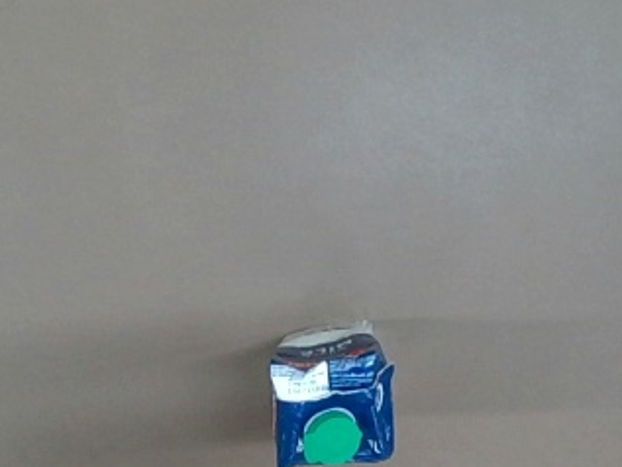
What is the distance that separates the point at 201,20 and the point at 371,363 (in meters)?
0.332

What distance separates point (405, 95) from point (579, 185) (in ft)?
0.518

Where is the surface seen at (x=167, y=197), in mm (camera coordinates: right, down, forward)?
(-118, -29, 632)

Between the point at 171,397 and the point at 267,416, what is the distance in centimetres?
8.4

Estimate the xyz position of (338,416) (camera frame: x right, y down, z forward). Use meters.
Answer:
(0.016, 0.105, 0.429)

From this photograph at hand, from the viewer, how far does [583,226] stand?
2.022ft

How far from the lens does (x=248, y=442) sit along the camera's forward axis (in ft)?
2.097

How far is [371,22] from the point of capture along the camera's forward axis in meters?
0.617

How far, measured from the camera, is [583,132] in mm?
613

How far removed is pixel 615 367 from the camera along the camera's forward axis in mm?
621

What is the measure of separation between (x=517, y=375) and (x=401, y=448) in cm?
11.5

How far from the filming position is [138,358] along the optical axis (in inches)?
25.20

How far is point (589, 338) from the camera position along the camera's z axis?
620mm

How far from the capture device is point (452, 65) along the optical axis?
61.5cm
